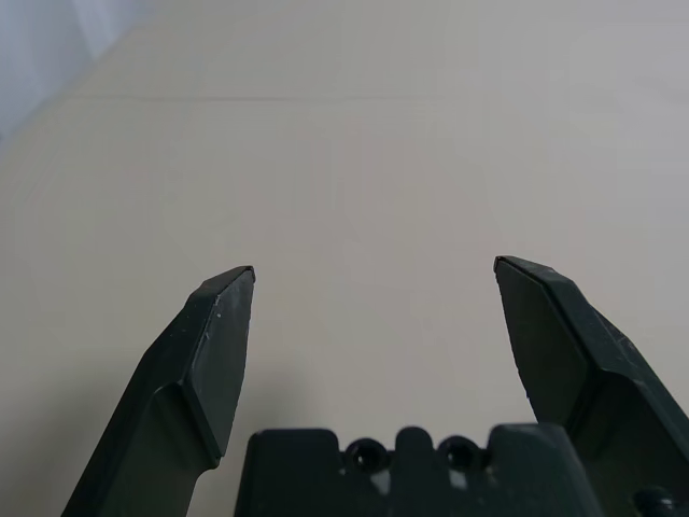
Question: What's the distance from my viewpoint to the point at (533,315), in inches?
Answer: 4.1 in

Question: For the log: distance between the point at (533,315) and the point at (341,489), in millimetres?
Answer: 68 mm

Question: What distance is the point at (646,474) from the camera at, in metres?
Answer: 0.070 m

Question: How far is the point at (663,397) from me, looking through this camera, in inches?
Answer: 2.8 in

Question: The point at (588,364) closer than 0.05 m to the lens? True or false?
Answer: false

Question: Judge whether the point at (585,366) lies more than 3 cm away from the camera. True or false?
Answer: true

